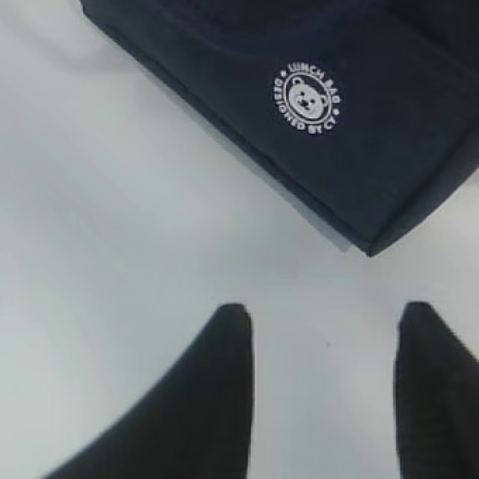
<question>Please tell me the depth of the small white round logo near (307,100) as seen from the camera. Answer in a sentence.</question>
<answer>It's 30.0 cm away.</answer>
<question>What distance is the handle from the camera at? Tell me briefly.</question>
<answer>25.6 cm.</answer>
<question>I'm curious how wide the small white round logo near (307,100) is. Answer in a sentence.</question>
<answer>That'd be about 3.3 cm.</answer>
